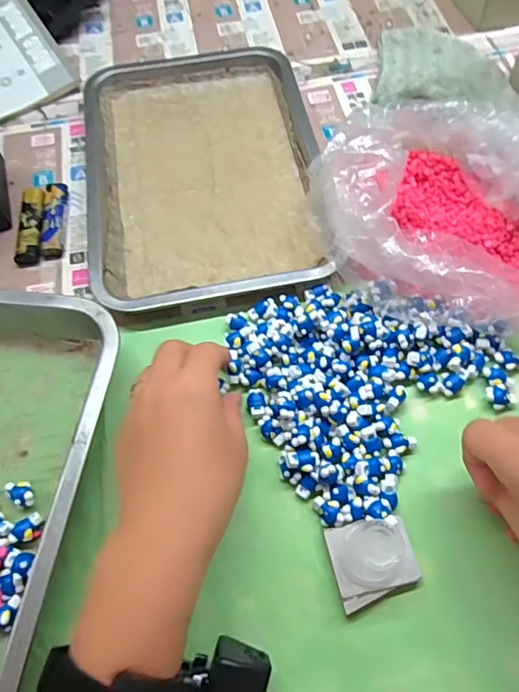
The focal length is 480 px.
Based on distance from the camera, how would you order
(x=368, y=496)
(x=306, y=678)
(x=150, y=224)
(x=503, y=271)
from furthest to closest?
(x=150, y=224) → (x=503, y=271) → (x=368, y=496) → (x=306, y=678)

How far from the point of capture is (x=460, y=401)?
1.126 ft

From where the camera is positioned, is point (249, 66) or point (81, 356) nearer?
point (81, 356)

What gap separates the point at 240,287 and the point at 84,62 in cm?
37.9

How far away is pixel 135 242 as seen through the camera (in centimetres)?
43.3

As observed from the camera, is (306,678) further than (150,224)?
No

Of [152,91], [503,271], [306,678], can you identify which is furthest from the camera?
[152,91]

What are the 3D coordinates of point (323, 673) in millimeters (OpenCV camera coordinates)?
(36, 183, 261)

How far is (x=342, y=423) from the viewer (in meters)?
0.32

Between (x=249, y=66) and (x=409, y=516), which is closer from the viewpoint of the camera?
(x=409, y=516)

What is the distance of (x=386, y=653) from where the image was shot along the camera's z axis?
266 mm

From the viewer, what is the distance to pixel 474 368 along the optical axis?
1.120 ft

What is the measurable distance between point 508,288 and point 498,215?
83 millimetres

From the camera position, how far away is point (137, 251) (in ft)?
1.41

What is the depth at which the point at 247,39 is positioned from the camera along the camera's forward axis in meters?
0.58

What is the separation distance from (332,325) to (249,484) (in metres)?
0.13

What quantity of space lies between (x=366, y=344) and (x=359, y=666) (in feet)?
0.66

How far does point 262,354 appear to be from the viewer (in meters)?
0.35

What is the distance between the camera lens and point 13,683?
235 mm

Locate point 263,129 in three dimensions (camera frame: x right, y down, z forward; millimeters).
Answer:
(4, -216, 495)

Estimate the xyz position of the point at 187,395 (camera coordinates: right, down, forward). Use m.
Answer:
(-0.038, 0.027, 0.258)

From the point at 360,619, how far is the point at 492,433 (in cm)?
13.3

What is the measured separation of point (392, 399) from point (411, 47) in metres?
0.42
